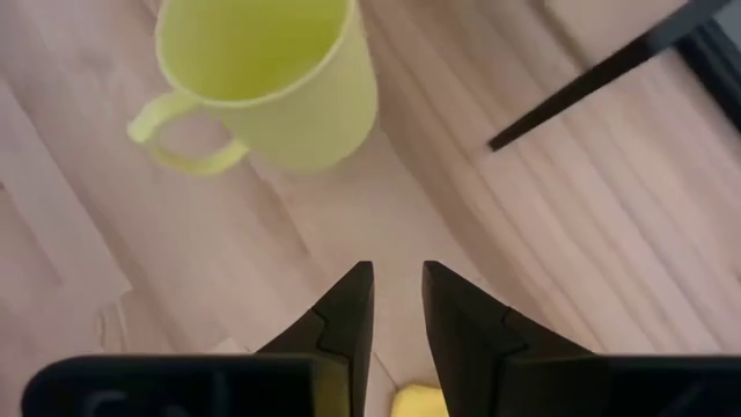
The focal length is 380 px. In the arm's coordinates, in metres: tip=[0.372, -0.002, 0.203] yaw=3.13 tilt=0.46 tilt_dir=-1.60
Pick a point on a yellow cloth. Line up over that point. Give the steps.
Yellow cloth: at (418, 401)
Spot straight below the gripper: (377, 258)
Offset right in the image ≈ 0.034 m
Offset up in the image ≈ -0.117 m
Image right, in the arm's axes = (cos(yaw), sin(yaw)) = (cos(3.13), sin(3.13)) = (-1.000, 0.012)
Image up, in the arm's axes = (-sin(yaw), cos(yaw)) = (-0.012, -1.000)
Move = offset right × image right + offset up × image up = 0.034 × (-1.000, 0.012) + (-0.117) × (-0.012, -1.000) = (-0.033, 0.117) m
New position = tip + move = (0.372, -0.002) + (-0.033, 0.117) = (0.339, 0.115) m
Length of the move = √((-0.033)² + 0.117²) = 0.122 m
Lined up already (within 0.02 m)? 0.122 ≥ 0.02, so no
